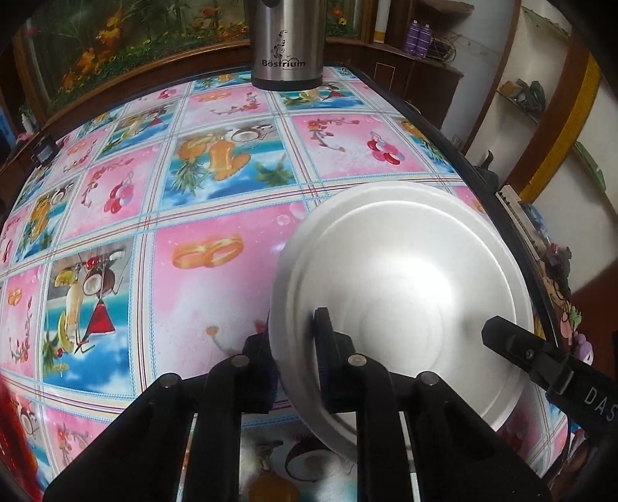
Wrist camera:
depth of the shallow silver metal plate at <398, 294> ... 0.142 m
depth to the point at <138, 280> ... 0.149 m
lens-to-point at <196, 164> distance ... 0.215 m
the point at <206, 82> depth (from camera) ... 0.355 m
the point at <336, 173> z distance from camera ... 0.210 m
